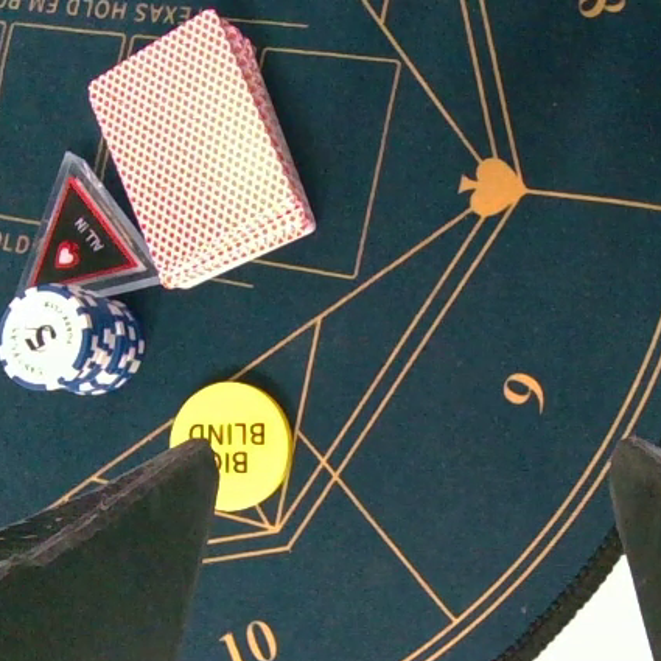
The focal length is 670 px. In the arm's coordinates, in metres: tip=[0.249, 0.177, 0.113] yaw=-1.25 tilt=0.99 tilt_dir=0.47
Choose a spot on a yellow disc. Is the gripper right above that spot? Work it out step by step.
Yellow disc: pixel (230, 416)
Spot straight below the gripper: (475, 447)
Error right in the image ≈ -0.095 m
Error up in the image ≈ 0.013 m
Image right, in the arm's axes = (cos(yaw), sin(yaw)) = (cos(-1.25), sin(-1.25)) = (0.315, -0.949)
Image up, in the arm's axes = (-sin(yaw), cos(yaw)) = (0.949, 0.315)
Move = error right * image right + error up * image up = -0.095 * (0.315, -0.949) + 0.013 * (0.949, 0.315) = (-0.018, 0.094) m
Goal = tip + move = (0.249, 0.177) + (-0.018, 0.094) = (0.231, 0.271) m
Distance to move = sqrt((-0.018)^2 + 0.094^2) = 0.096 m
Lined up (within 0.02 m)? 0.096 >= 0.02, so no
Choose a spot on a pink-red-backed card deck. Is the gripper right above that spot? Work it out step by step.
Pink-red-backed card deck: pixel (181, 101)
Spot straight below the gripper: (475, 447)
Error right in the image ≈ -0.112 m
Error up in the image ≈ 0.136 m
Image right, in the arm's axes = (cos(yaw), sin(yaw)) = (cos(-1.25), sin(-1.25)) = (0.315, -0.949)
Image up, in the arm's axes = (-sin(yaw), cos(yaw)) = (0.949, 0.315)
Move = error right * image right + error up * image up = -0.112 * (0.315, -0.949) + 0.136 * (0.949, 0.315) = (0.094, 0.149) m
Goal = tip + move = (0.249, 0.177) + (0.094, 0.149) = (0.343, 0.326) m
Distance to move = sqrt(0.094^2 + 0.149^2) = 0.176 m
Lined up (within 0.02 m)? 0.176 >= 0.02, so no
